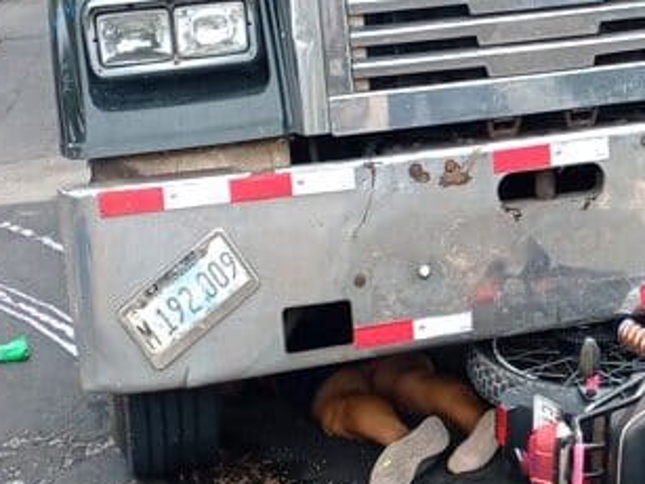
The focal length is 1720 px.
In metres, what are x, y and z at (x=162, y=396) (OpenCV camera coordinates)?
(-0.45, 0.43, 4.90)

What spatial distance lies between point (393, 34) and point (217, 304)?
82cm

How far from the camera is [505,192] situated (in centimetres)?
463

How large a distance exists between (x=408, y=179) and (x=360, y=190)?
0.13 meters

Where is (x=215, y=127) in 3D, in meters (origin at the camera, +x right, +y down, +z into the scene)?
(-0.27, -0.29, 4.47)

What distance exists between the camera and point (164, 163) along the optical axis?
4.52 meters

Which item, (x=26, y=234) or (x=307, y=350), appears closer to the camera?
(x=307, y=350)

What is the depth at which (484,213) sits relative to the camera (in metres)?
4.50

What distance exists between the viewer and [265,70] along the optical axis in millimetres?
4543

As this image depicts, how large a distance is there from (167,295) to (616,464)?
1.22 meters

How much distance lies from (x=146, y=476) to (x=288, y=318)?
842 millimetres

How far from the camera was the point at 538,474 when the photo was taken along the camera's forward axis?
432 cm

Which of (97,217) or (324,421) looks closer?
(97,217)

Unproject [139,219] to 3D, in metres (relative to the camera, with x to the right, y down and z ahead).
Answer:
(-0.46, -0.06, 4.41)

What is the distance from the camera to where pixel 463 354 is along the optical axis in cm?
559

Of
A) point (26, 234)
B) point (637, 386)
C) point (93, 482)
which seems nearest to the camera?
point (637, 386)

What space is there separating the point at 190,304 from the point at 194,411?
1.88 ft

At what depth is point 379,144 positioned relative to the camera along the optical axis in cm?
465

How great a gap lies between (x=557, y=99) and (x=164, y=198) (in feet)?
3.48

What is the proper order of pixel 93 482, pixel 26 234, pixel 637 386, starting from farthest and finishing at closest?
1. pixel 26 234
2. pixel 93 482
3. pixel 637 386

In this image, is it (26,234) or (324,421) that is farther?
(26,234)

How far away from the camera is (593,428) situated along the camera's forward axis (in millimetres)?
4308

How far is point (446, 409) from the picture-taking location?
17.0 ft
